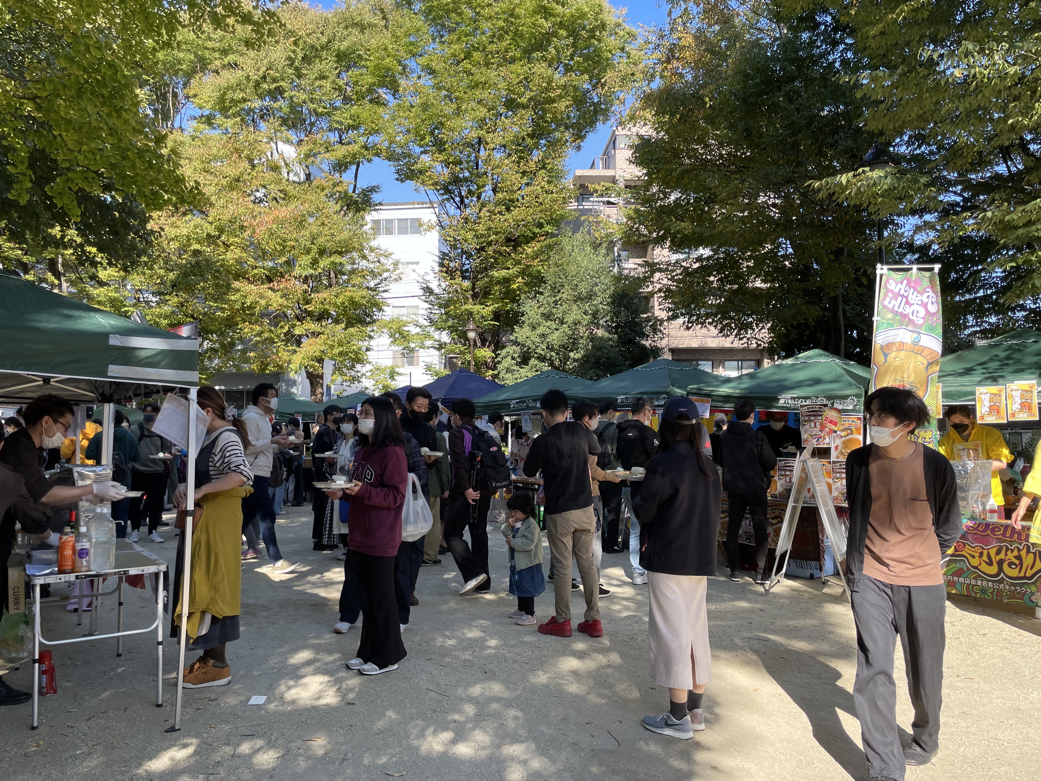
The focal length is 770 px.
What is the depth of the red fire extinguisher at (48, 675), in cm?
473.0
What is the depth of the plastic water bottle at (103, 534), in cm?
459.0
